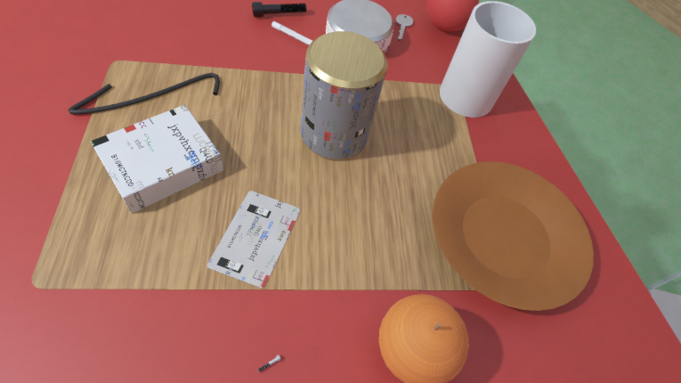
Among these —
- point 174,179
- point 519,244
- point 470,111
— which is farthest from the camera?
point 470,111

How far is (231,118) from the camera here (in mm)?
473

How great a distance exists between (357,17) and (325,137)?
203 millimetres

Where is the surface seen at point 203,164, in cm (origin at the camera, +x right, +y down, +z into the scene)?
(-12.8, -2.5, 40.9)

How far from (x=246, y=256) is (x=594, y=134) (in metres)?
1.675

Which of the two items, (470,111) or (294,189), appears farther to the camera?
(470,111)

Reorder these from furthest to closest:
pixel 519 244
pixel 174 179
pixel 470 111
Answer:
pixel 470 111 > pixel 519 244 > pixel 174 179

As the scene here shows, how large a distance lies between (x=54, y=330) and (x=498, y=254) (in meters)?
0.382

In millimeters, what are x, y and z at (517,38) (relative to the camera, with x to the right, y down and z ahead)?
(196, -169, 477)

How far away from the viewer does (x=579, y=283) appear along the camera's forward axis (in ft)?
1.301

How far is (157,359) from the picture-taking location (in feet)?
1.110

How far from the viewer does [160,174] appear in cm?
39.3

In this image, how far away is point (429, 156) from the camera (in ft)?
1.571

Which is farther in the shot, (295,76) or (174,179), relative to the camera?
(295,76)

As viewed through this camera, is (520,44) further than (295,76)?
No

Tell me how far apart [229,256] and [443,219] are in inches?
8.00

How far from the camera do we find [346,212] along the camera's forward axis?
1.403 feet

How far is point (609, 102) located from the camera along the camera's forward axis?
5.789ft

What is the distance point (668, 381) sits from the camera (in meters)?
0.376

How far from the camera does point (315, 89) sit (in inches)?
15.23

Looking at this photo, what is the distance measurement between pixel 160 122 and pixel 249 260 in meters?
0.162

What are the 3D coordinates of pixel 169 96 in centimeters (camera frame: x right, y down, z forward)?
(-18.6, -10.3, 47.9)

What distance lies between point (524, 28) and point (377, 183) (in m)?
0.231
